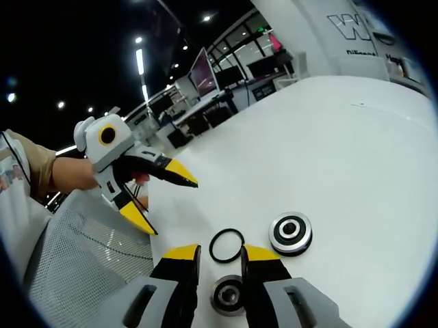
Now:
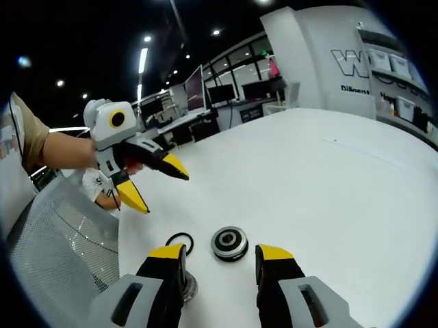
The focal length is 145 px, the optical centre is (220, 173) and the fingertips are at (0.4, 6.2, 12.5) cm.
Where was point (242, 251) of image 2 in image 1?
[306, 244]
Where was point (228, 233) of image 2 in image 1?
[289, 221]
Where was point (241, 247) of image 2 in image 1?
[307, 238]
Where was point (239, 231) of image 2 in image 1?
[302, 219]
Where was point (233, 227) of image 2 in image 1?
[291, 213]
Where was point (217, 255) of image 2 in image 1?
[277, 250]
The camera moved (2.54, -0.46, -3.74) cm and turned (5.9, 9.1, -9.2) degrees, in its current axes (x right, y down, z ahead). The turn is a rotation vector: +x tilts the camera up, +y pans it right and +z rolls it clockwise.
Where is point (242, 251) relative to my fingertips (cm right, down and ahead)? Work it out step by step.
In image 1: (306, 244)
Lens distortion: too large to triangulate
Depth ≈ 14.2 cm
Right of the camera ≈ 2.4 cm
Down from the camera ≈ 8.6 cm
From the fingertips = (right, down, depth) - fingertips = (2.4, 8.6, 14.2) - (0.4, 6.2, 12.5) = (2.0, 2.4, 1.7) cm
Between the fingers? no
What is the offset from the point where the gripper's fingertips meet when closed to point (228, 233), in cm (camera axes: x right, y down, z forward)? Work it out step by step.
In image 1: (289, 221)
Lens distortion: too large to triangulate
Depth ≈ 15.9 cm
Right of the camera ≈ 1.0 cm
Down from the camera ≈ 7.0 cm
From the fingertips = (right, down, depth) - fingertips = (1.0, 7.0, 15.9) - (0.4, 6.2, 12.5) = (0.6, 0.8, 3.4) cm
Between the fingers? no
